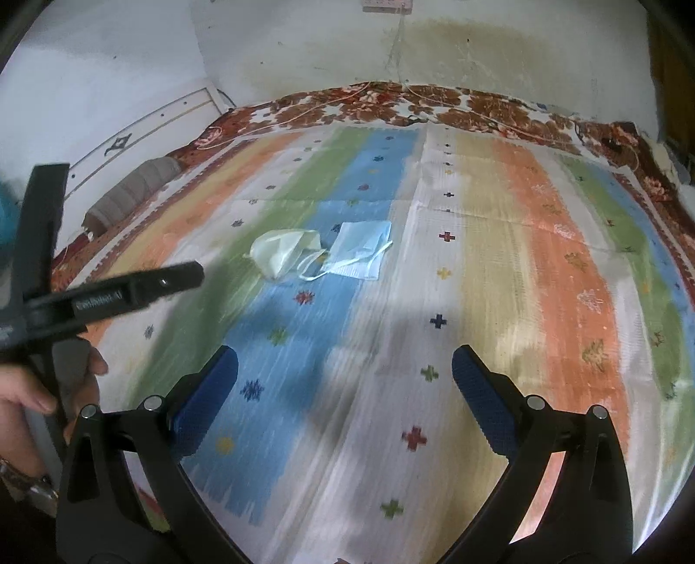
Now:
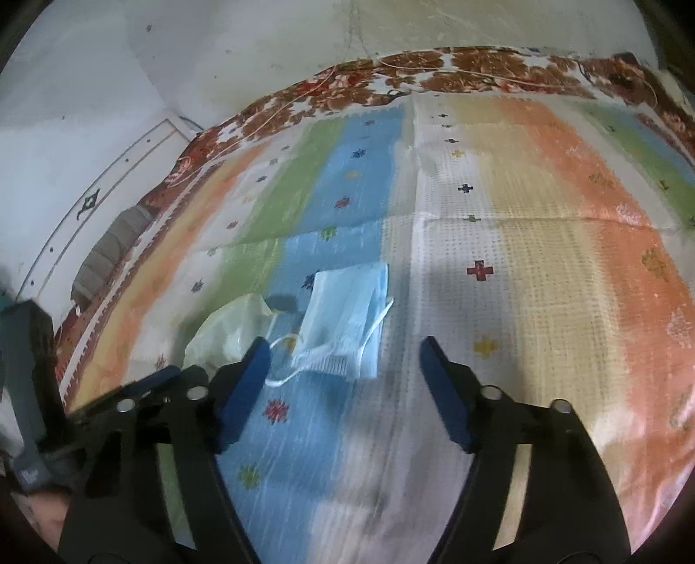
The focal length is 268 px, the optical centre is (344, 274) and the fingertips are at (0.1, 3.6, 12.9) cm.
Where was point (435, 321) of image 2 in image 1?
[415, 255]
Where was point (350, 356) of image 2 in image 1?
[362, 266]
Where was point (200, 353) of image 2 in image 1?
[255, 258]
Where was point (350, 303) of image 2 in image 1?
[365, 239]
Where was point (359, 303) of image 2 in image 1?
[371, 239]
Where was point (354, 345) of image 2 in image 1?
[365, 260]
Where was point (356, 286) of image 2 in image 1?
[370, 231]
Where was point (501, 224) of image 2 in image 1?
[466, 217]
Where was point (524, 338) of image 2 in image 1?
[468, 273]
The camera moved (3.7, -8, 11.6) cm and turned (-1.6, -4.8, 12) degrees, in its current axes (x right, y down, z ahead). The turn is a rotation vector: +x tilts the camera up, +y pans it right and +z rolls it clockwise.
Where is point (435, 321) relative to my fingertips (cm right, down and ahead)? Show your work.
In image 1: (415, 255)
Lens distortion: small
Without the rotation = (415, 255) rotated by (1.6, 4.8, -12) degrees = (433, 230)
Disparity in y = 230 - 321 = -91 px
Pixels from centre = 230 - 274 = -44 px
Depth = (focal length * move down - pixels from centre * move ahead) / disparity = (268 * (-8) - (-44) * 11.6) / (-91) = (-2144 - (-510.4)) / (-91) = -1633.6 / (-91) = 18.0 cm
Right of the camera ≈ 6.4 cm
Down from the camera ≈ 3.3 cm
Offset = (right, down, depth) - fingertips = (6.4, 3.3, 18.0) - (0.1, 3.6, 12.9) = (6.3, -0.3, 5.1) cm
Would closing now pinch that exact spot? no
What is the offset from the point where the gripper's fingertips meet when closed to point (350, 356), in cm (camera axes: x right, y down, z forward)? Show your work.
In image 1: (362, 266)
Lens distortion: small
Without the rotation = (362, 266) rotated by (1.6, 4.8, -12) degrees = (382, 252)
Disparity in y = 252 - 356 = -104 px
Pixels from centre = 252 - 274 = -22 px
Depth = (focal length * move down - pixels from centre * move ahead) / disparity = (268 * (-8) - (-22) * 11.6) / (-104) = (-2144 - (-255.2)) / (-104) = -1888.8 / (-104) = 18.2 cm
Right of the camera ≈ 0.4 cm
Down from the camera ≈ 5.7 cm
Offset = (right, down, depth) - fingertips = (0.4, 5.7, 18.2) - (0.1, 3.6, 12.9) = (0.3, 2.1, 5.3) cm
Would closing now pinch that exact spot? no
